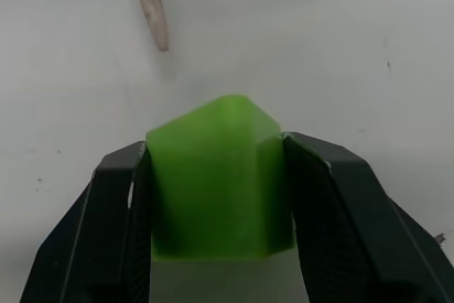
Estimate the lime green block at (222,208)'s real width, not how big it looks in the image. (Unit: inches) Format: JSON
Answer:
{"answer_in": 1.0}
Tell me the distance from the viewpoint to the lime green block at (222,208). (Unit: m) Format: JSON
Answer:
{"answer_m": 0.079}
